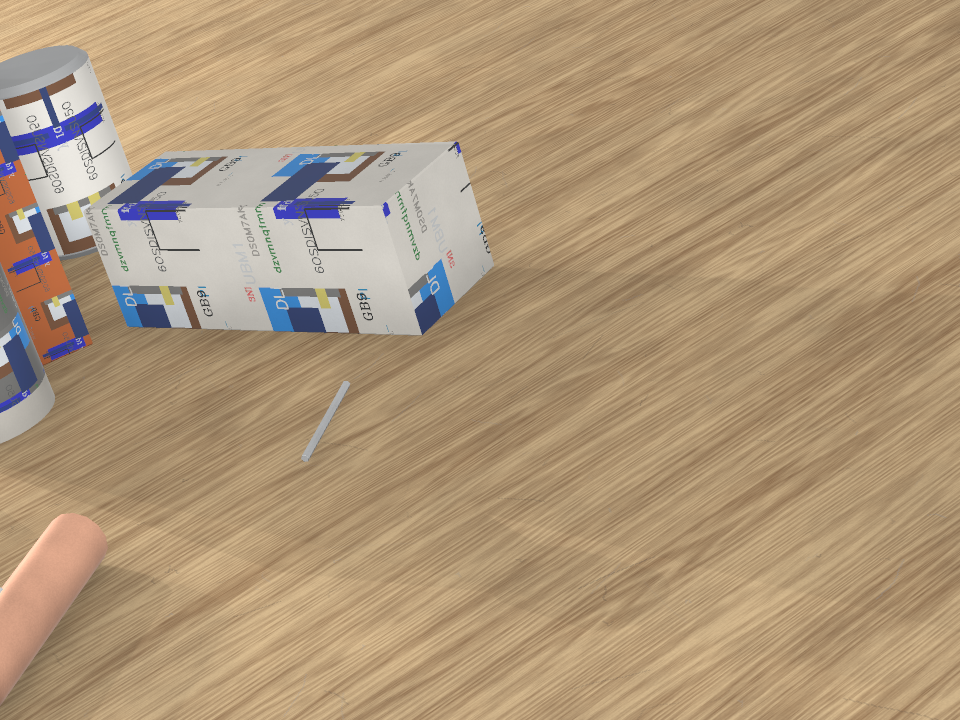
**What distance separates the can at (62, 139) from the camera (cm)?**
It's roughly 117.6 cm from the lens.

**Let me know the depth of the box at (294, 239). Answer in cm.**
The camera is 99.6 cm from the box at (294, 239).

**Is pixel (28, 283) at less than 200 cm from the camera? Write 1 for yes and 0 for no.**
1

